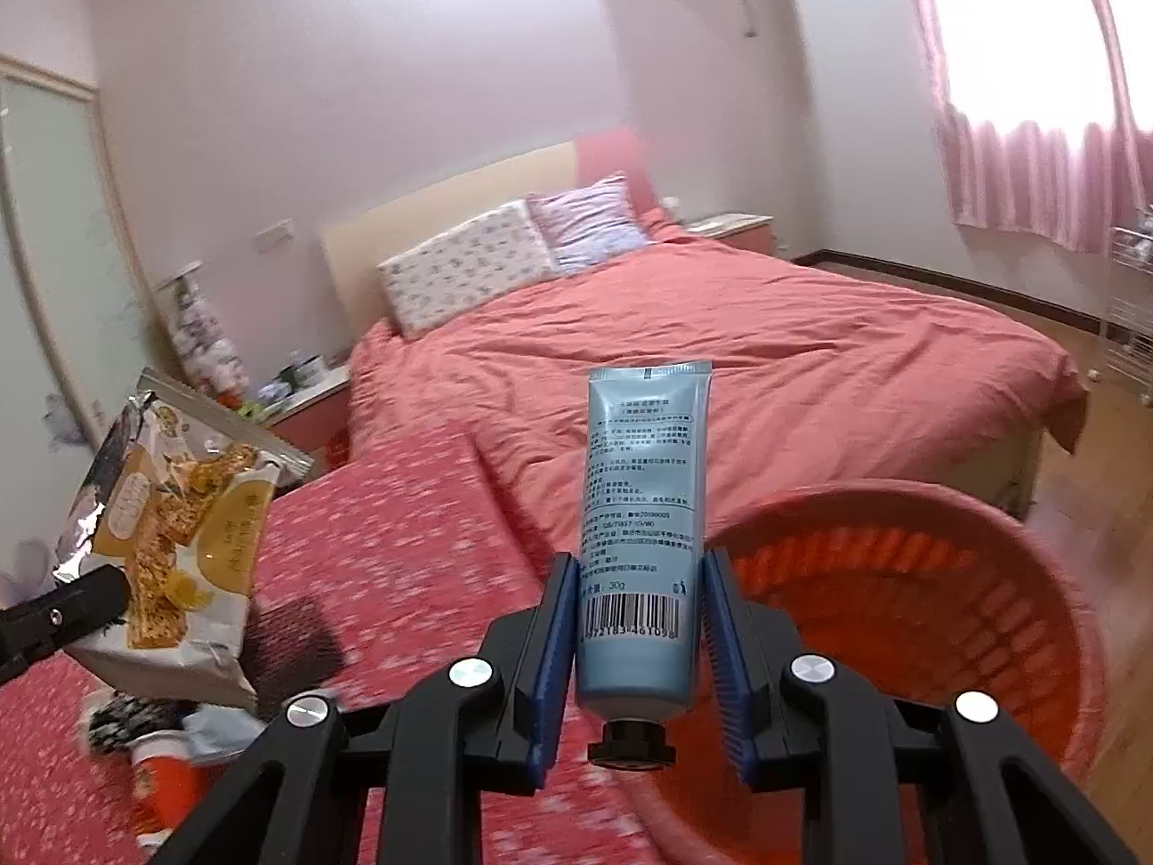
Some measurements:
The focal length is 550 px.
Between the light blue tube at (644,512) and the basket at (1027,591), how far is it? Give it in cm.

27 centimetres

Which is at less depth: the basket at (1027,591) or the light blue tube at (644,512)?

the light blue tube

